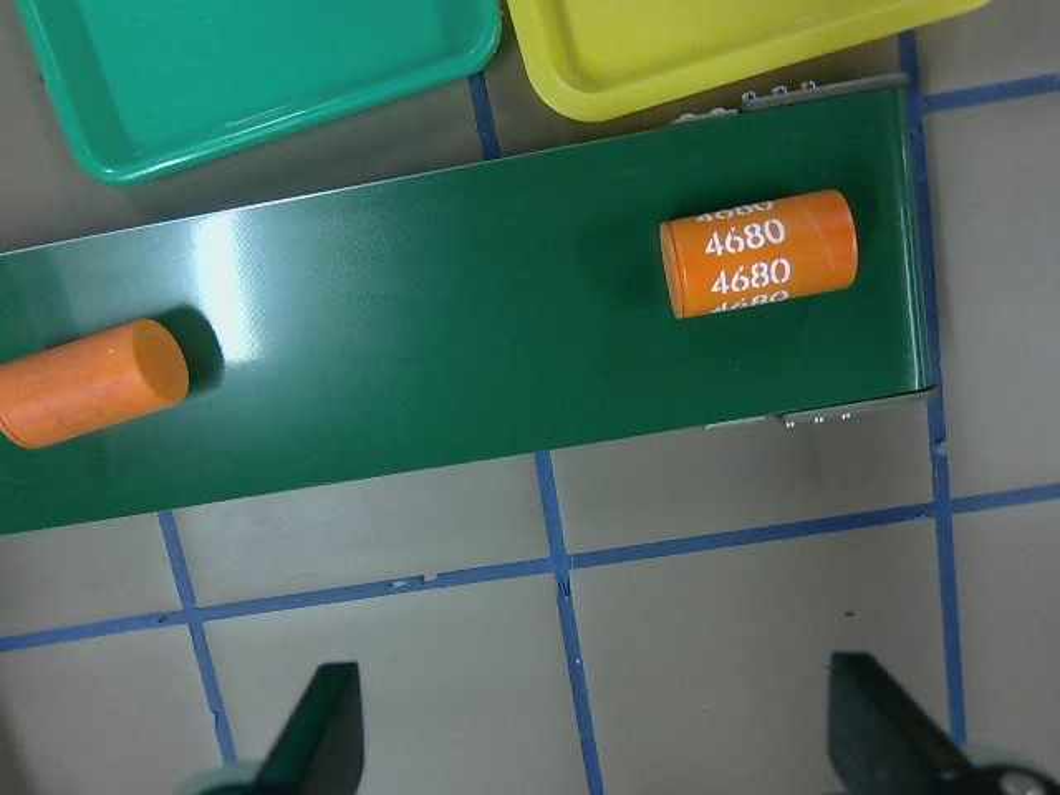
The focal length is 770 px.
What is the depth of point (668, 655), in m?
0.499
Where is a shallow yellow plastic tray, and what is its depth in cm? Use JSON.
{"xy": [605, 58], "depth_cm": 42.9}
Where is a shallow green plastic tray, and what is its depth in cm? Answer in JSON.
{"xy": [163, 86], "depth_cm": 44.2}
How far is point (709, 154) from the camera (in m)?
0.375
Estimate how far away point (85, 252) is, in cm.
39.7
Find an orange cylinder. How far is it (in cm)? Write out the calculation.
Location: (105, 380)
Opposite edges: (75, 342), (102, 426)
Apparent span = √((102 − 75)² + (426 − 342)²) = 88 px
True span ≈ 4.3 cm
Distance from the camera = focal length × true span ÷ apparent span = 770 × 4.3 ÷ 88 = 37.6 cm
